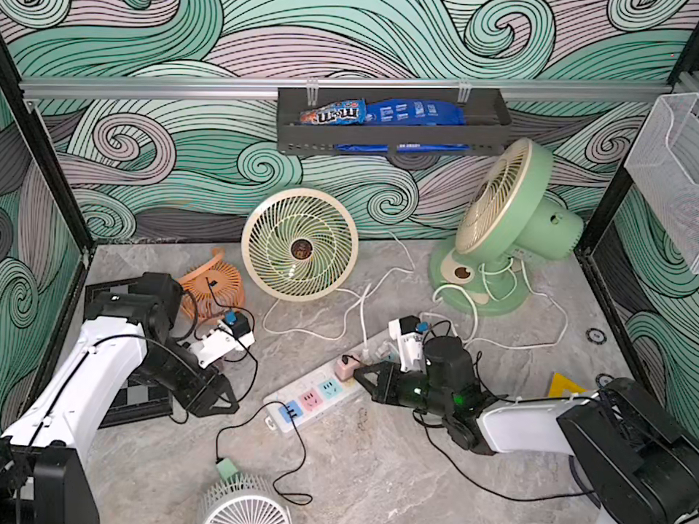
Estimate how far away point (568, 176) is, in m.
1.14
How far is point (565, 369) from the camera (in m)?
1.01
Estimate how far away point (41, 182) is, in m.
1.09
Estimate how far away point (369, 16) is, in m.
0.89
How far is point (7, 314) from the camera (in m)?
0.97
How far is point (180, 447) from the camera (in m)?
0.91
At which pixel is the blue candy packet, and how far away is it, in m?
(380, 113), 0.943 m
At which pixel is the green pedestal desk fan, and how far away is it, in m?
(513, 216), 0.871 m
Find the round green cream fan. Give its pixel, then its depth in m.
(298, 244), 1.032 m
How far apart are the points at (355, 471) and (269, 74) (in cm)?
72.2
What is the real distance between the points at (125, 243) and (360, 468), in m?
0.76
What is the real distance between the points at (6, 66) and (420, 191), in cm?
83.6
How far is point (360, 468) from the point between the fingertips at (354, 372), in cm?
16.2
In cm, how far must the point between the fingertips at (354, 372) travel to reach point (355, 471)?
16.5
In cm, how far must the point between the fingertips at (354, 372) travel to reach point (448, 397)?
21.5
